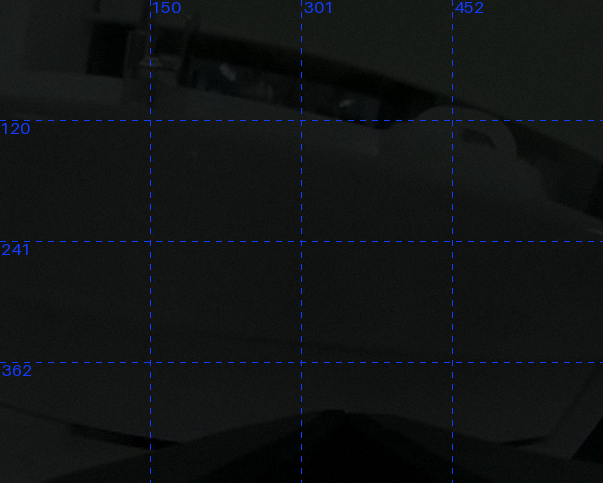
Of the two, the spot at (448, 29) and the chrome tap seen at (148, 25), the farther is the spot at (448, 29).
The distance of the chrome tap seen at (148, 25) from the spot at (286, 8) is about 33 cm.
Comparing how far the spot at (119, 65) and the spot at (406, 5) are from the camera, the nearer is the spot at (406, 5).
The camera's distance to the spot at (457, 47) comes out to 65 cm.
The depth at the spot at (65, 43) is 56 cm.
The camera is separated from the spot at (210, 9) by 60 cm.
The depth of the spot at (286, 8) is 61 cm.
